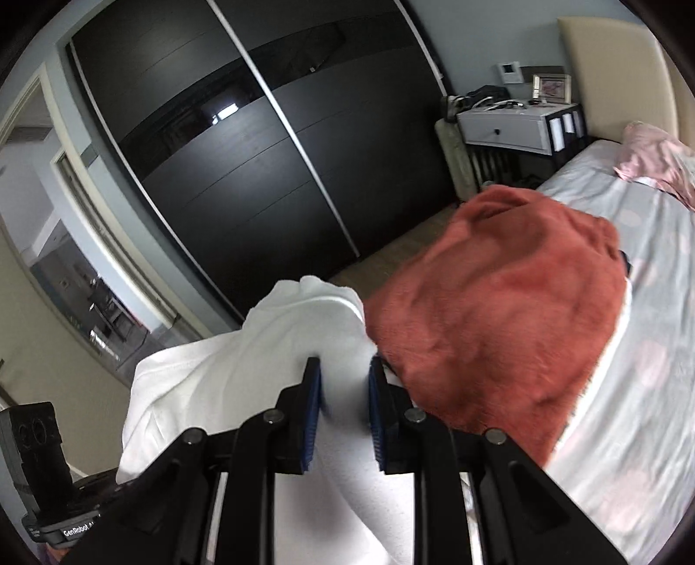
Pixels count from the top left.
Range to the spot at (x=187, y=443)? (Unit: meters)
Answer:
0.056 meters
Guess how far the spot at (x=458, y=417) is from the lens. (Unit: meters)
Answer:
0.181 meters
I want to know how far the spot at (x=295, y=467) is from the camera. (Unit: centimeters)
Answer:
6.1 centimeters
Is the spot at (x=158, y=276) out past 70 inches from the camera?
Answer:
no
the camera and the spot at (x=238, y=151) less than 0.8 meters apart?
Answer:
no
